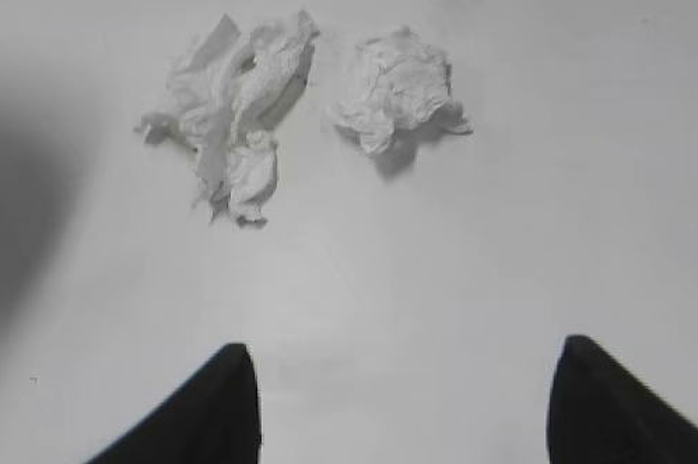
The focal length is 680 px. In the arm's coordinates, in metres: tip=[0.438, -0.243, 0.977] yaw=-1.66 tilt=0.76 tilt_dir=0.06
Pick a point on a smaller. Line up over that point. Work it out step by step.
Smaller: at (397, 83)
Going straight down, the gripper lands at: (457, 445)
Offset right in the picture ≈ -0.022 m
Offset up in the picture ≈ 0.168 m
Picture right, in the arm's axes = (cos(yaw), sin(yaw)) = (cos(-1.66), sin(-1.66)) = (-0.089, -0.996)
Picture up, in the arm's axes = (-sin(yaw), cos(yaw)) = (0.996, -0.089)
Move = offset right × picture right + offset up × picture up = -0.022 × (-0.089, -0.996) + 0.168 × (0.996, -0.089) = (0.169, 0.007) m
Target = tip + move = (0.438, -0.243) + (0.169, 0.007) = (0.607, -0.236) m
Distance to move = √(0.169² + 0.007²) = 0.169 m
Lined up to begin with (within 0.02 m)? 0.169 ≥ 0.02, so no
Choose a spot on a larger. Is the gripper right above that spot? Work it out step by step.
Larger: at (235, 102)
Going straight down, the gripper lands at: (457, 445)
Offset right in the picture ≈ -0.103 m
Offset up in the picture ≈ 0.165 m
Picture right, in the arm's axes = (cos(yaw), sin(yaw)) = (cos(-1.66), sin(-1.66)) = (-0.089, -0.996)
Picture up, in the arm's axes = (-sin(yaw), cos(yaw)) = (0.996, -0.089)
Move = offset right × picture right + offset up × picture up = -0.103 × (-0.089, -0.996) + 0.165 × (0.996, -0.089) = (0.174, 0.088) m
Target = tip + move = (0.438, -0.243) + (0.174, 0.088) = (0.612, -0.155) m
Distance to move = √(0.174² + 0.088²) = 0.195 m
Lined up (within 0.02 m)? 0.195 ≥ 0.02, so no
